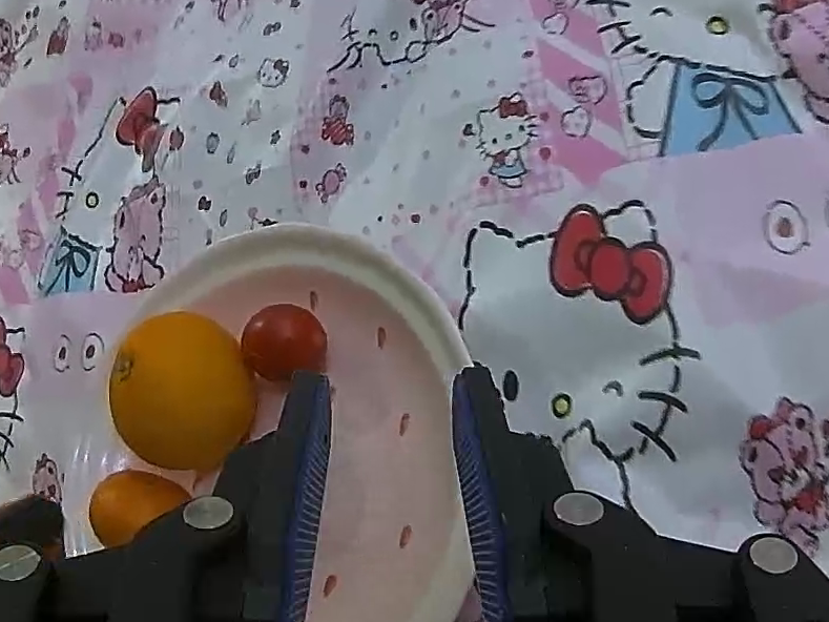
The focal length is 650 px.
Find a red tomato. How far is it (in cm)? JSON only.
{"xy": [282, 340], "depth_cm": 23.6}
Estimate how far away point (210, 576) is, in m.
0.07
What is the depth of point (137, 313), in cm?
28.0
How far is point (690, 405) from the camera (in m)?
0.17
